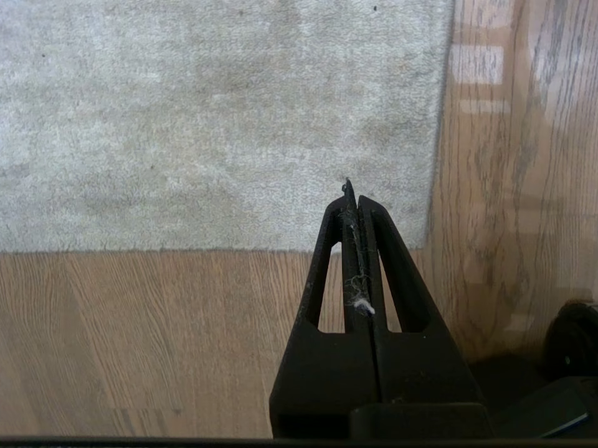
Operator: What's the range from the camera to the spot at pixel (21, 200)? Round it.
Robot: 53 cm.
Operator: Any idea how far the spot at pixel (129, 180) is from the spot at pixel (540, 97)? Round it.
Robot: 49 cm.
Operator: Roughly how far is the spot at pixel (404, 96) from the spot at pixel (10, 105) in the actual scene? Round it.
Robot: 45 cm.
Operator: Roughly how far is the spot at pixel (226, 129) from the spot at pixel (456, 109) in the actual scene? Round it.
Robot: 26 cm.
